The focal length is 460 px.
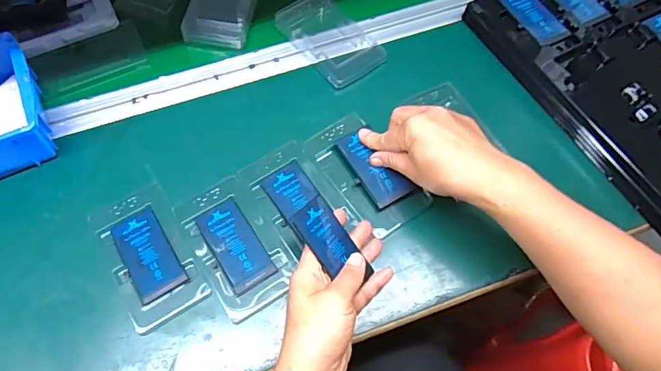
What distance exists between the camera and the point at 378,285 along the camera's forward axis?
1.341 ft

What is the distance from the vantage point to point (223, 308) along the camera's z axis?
1.343 feet

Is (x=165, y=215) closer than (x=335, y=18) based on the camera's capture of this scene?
Yes

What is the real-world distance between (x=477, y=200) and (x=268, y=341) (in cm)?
21.5

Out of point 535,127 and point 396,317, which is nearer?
point 396,317

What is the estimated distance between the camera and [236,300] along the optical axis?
0.408 meters

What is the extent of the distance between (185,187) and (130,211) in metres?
0.058

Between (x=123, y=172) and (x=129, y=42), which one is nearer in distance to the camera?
(x=123, y=172)

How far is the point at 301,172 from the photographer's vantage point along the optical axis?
0.465 meters

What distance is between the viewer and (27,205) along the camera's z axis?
42.7 cm

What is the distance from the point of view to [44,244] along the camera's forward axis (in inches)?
16.34

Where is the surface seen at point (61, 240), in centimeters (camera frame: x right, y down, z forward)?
(-25.9, 5.3, 41.7)

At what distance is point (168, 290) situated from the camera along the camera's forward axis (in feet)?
1.324

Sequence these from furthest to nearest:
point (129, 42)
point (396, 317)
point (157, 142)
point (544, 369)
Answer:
point (544, 369) > point (129, 42) > point (157, 142) > point (396, 317)

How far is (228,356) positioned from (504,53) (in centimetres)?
43.9

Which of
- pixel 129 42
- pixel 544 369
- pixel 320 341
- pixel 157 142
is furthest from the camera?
pixel 544 369

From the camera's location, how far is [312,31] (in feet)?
1.855

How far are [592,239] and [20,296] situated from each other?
484 millimetres

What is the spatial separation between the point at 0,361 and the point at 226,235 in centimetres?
22.3

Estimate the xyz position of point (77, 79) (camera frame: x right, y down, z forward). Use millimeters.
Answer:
(-294, -123, 498)

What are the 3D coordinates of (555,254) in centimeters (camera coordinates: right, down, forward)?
(17.1, 5.3, 37.3)

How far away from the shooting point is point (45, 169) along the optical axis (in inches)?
17.32

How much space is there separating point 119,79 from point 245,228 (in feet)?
0.789
